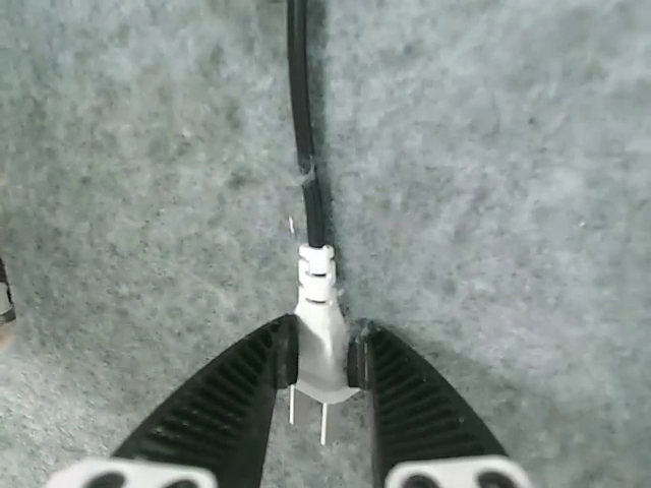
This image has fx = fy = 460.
<question>Tell me how far into the scene the point at (634, 297) sits, measured from the camera.</question>
<answer>10.0 centimetres</answer>
<question>Estimate depth: the point at (527, 388).</question>
<answer>11.6 centimetres</answer>
<question>What distance is the white two-prong plug near (320, 356) from the camera at?</question>
<answer>11.8 centimetres</answer>
<question>How long would a straight line from the point at (540, 144) to the white two-prong plug near (320, 356) be?</question>
<answer>7.1 centimetres</answer>
<question>The point at (138, 416) and the point at (540, 144): which of them is farther from the lens?</question>
<answer>the point at (138, 416)</answer>
<question>Let me know the depth of the point at (607, 115).</question>
<answer>8.9 centimetres</answer>
<question>How far back from the lens is the point at (221, 425)?</question>
<answer>8.5 centimetres</answer>
<question>I'd like to know the distance between the point at (138, 416) and the point at (634, 297).</question>
<answer>15.9 centimetres</answer>
